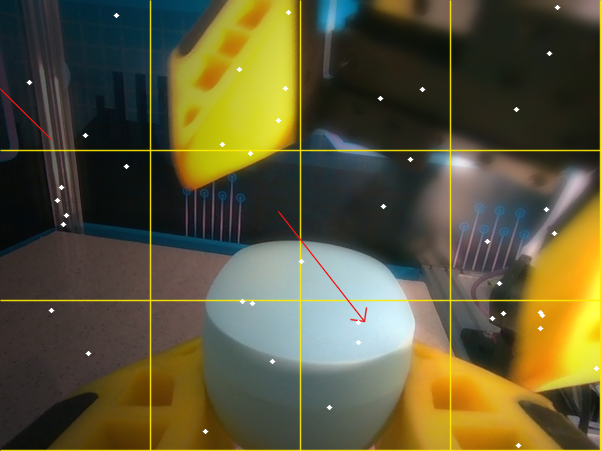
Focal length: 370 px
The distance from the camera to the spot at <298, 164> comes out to 26.7 inches.
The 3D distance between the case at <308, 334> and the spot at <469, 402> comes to 1.4 inches.
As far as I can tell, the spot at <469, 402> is 2.6 inches from the camera.
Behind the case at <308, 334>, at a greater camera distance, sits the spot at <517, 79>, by 2.0 inches.
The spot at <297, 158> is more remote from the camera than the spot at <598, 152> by 22.2 inches.
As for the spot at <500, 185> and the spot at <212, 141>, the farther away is the spot at <500, 185>.
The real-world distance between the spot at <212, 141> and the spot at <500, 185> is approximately 26.0 inches.
